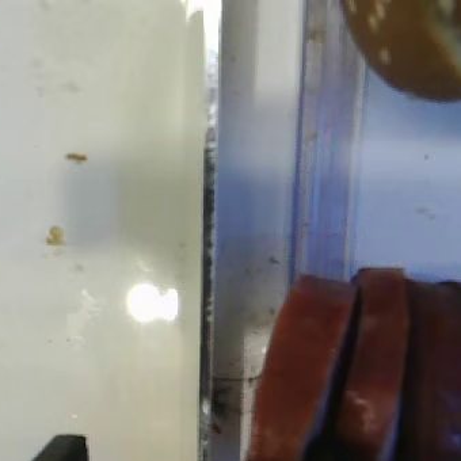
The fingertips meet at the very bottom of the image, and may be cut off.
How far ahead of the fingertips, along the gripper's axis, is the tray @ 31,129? 2.7 in
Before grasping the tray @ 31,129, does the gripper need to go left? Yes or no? yes
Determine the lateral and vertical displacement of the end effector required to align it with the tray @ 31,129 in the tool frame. 1.7 in to the left / 1.9 in up
